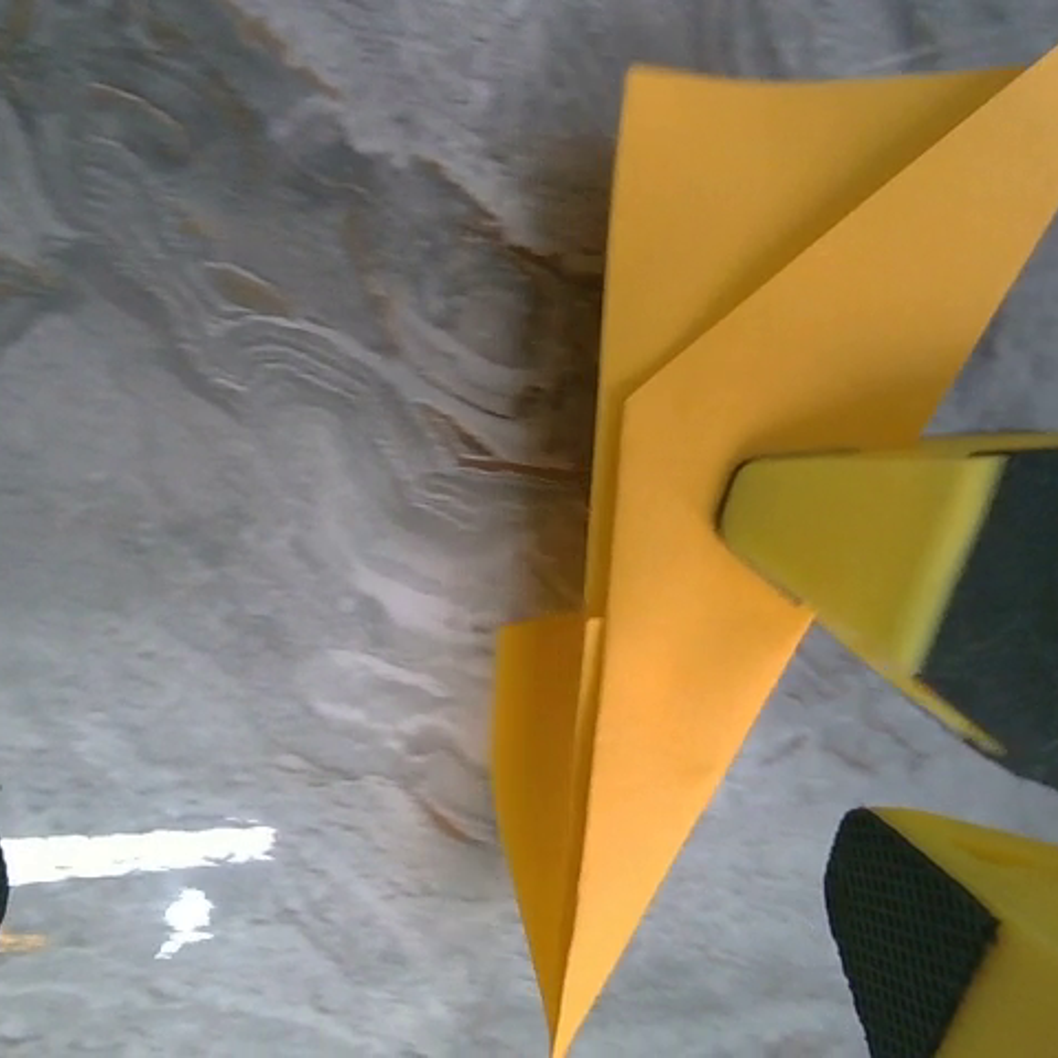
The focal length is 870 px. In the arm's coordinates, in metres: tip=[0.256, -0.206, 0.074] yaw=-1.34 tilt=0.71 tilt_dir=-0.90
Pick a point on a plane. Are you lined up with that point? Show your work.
Plane: pixel (679, 662)
Going straight down, the gripper lands at: (180, 694)
Gap right in the picture ≈ 0.077 m
Gap up in the picture ≈ 0.000 m
Picture right, in the arm's axes = (cos(yaw), sin(yaw)) = (cos(-1.34), sin(-1.34)) = (0.229, -0.973)
Picture up, in the arm's axes = (-sin(yaw), cos(yaw)) = (0.973, 0.229)
Move = gap right × picture right + gap up × picture up = 0.077 × (0.229, -0.973) + 0.000 × (0.973, 0.229) = (0.018, -0.075) m
New position = tip + move = (0.256, -0.206) + (0.018, -0.075) = (0.274, -0.281) m
Distance to move = √(0.018² + (-0.075)²) = 0.077 m
Lined up (within 0.02 m)? 0.077 ≥ 0.02, so no
